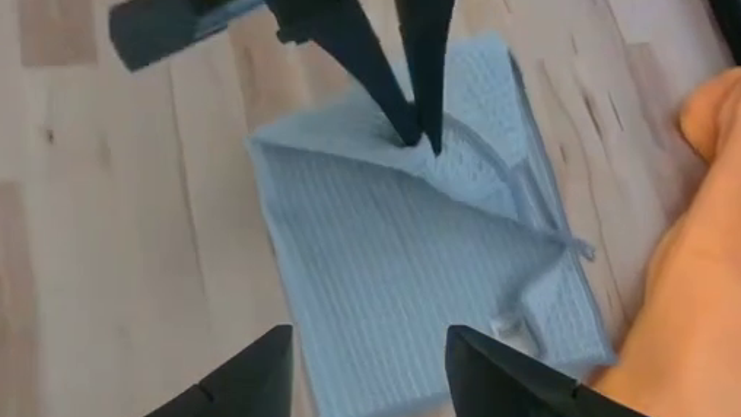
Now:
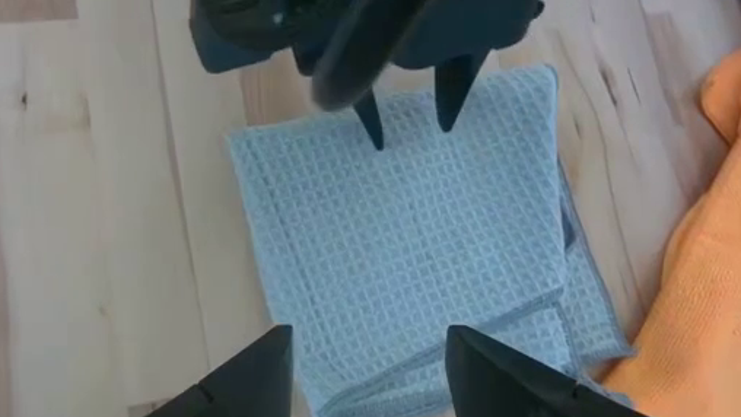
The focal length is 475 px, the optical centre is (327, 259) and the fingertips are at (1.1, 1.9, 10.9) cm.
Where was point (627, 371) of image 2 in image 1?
[614, 376]
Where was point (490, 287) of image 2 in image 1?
[487, 293]
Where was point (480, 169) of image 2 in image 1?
[473, 186]
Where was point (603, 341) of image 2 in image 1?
[590, 349]
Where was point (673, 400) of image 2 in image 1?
[658, 403]
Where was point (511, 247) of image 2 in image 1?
[506, 256]
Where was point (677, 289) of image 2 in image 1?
[659, 302]
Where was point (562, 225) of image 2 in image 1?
[550, 241]
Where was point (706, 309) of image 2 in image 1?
[687, 321]
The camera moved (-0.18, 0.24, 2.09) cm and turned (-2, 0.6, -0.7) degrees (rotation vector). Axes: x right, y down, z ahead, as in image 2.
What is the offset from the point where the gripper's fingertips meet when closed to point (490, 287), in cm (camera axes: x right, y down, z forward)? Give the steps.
Match in image 1: (487, 293)
Lens distortion: small, but the parallax is too slight for a reliable depth
Depth: about 28.3 cm
Right of the camera = (x - centre x) * depth / focal length = (490 - 327) * 28.3 / 475 = 9.7 cm
Down from the camera = (y - centre y) * depth / focal length = (287 - 259) * 28.3 / 475 = 1.7 cm
From the fingertips = (right, down, depth) - fingertips = (9.7, 1.7, 28.3) - (1.1, 1.9, 10.9) = (8.6, -0.2, 17.4) cm
Would the fingertips close on that exact spot? no
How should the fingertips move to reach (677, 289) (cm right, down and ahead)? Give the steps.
Match in image 1: (659, 302)
Lens distortion: small
Without the rotation = (659, 302) rotated by (2, -0.6, 0.7) degrees = (650, 289)
Parallax in x = 650 - 677 = -27 px
Pixels from centre = 650 - 327 = 323 px
Depth = (focal length * move right - pixels from centre * move ahead) / parallax = (475 * (-0.18) - 323 * 2.09) / (-27) = (-85.5 - 675.07) / (-27) = -760.57 / (-27) = 28.2 cm
Right of the camera: about 21.1 cm
Down from the camera: about 1.8 cm
From the fingertips = (right, down, depth) - fingertips = (21.1, 1.8, 28.2) - (1.1, 1.9, 10.9) = (20.0, -0.1, 17.3) cm
Would the fingertips close on that exact spot? no
